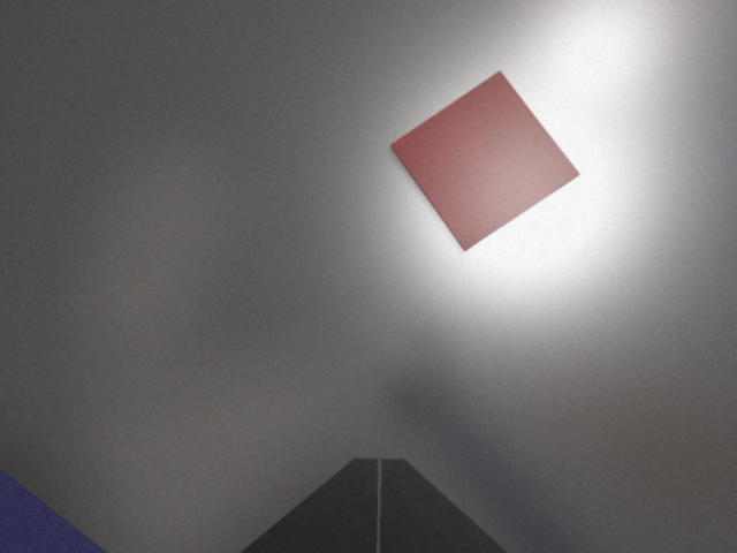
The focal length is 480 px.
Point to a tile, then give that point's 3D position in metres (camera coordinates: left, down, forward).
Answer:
(484,160), at (-0.052, -0.052, 0.218)

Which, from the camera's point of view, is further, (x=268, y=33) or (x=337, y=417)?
(x=268, y=33)

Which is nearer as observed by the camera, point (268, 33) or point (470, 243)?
point (470, 243)

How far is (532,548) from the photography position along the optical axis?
0.200 meters

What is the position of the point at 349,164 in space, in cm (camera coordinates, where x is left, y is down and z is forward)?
(0.9, -5.3, 23.0)

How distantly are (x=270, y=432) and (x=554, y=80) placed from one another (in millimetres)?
207

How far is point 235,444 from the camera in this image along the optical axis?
0.725 ft

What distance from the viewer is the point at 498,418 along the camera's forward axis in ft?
0.683

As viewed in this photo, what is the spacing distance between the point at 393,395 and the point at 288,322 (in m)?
0.059

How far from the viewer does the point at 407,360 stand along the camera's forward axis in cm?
21.6

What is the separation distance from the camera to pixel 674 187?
210 millimetres

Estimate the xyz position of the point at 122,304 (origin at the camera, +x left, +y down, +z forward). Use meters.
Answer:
(0.120, 0.014, 0.236)

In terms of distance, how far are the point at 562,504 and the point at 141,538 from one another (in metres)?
0.188

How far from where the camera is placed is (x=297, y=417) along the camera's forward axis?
219 millimetres

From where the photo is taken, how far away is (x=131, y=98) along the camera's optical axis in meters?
0.248

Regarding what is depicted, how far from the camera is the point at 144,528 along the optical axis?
0.222m

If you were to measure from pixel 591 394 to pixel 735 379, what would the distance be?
0.187 feet
